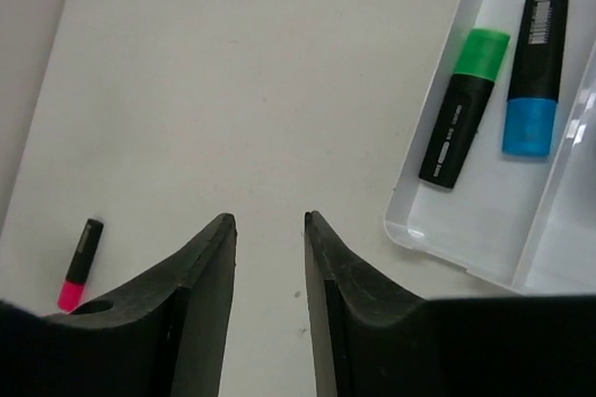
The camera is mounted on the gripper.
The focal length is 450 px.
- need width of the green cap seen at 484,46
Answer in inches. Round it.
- 1 in
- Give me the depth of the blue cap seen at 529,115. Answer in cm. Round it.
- 26 cm
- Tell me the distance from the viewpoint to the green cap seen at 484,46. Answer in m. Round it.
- 0.28 m
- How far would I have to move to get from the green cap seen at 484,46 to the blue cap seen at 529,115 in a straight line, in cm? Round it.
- 5 cm
